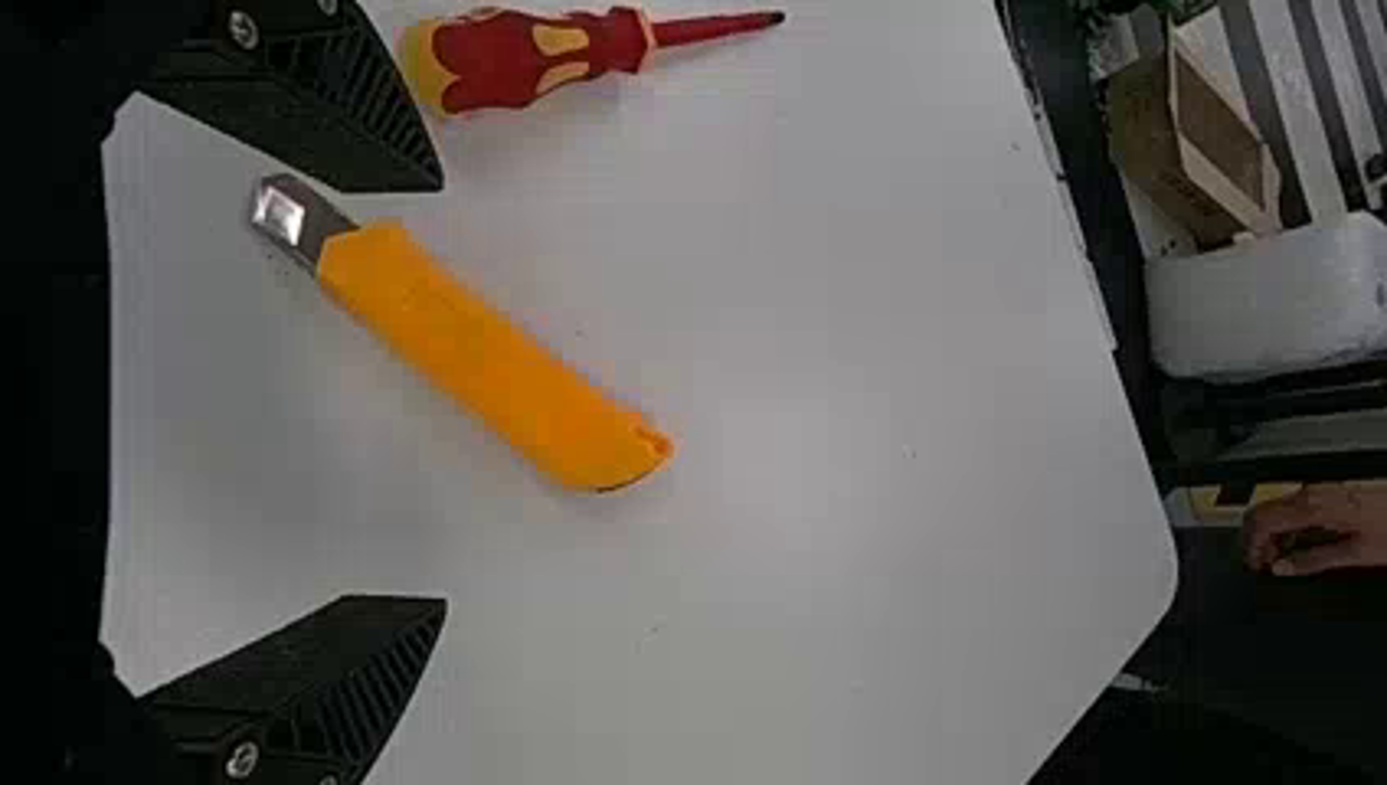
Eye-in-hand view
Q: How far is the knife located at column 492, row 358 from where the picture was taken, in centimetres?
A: 22.5 centimetres
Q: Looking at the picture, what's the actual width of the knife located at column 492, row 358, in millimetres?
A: 30 millimetres
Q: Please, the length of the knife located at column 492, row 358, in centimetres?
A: 14.8 centimetres
